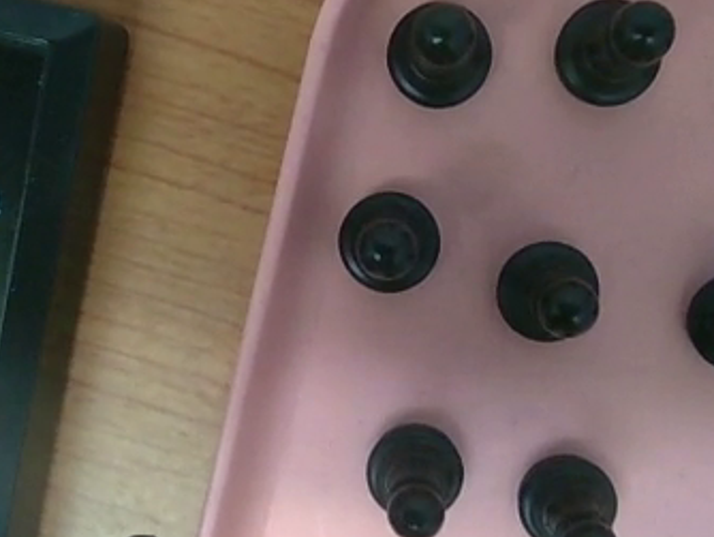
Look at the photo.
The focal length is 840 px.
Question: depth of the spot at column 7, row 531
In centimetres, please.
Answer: 13.2 centimetres

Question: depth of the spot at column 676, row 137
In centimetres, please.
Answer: 13.0 centimetres

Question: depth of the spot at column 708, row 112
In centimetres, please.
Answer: 12.9 centimetres

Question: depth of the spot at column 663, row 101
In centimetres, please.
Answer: 12.9 centimetres

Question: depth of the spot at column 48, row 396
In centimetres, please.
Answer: 13.5 centimetres

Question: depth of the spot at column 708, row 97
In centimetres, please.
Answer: 12.9 centimetres

